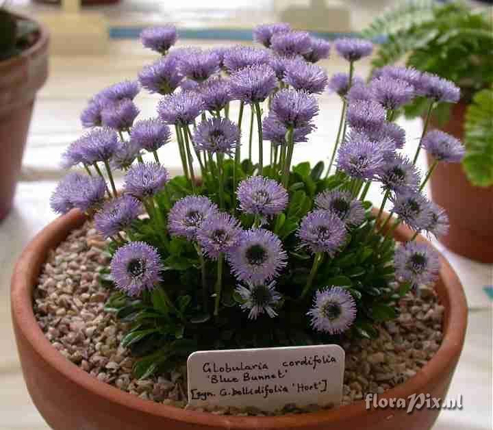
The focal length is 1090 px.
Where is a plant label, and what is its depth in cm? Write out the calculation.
Pixel: (266, 376)
Edges: (188, 381), (343, 374)
Size in pixels = √((343 − 188)² + (381 − 374)²) = 155 px
True size ≈ 6.0 cm
Depth = focal length × true size ÷ size in pixels = 1090 × 6.0 ÷ 155 = 42.2 cm
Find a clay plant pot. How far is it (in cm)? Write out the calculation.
Pixel: (134, 412)
Edges: (21, 361), (449, 381)
Size in pixels = √((449 − 21)² + (381 − 361)²) = 428 px
True size ≈ 16.8 cm
Depth = focal length × true size ÷ size in pixels = 1090 × 16.8 ÷ 428 = 42.8 cm
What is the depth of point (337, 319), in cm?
41.5
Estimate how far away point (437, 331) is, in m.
0.479
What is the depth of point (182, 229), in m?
0.399
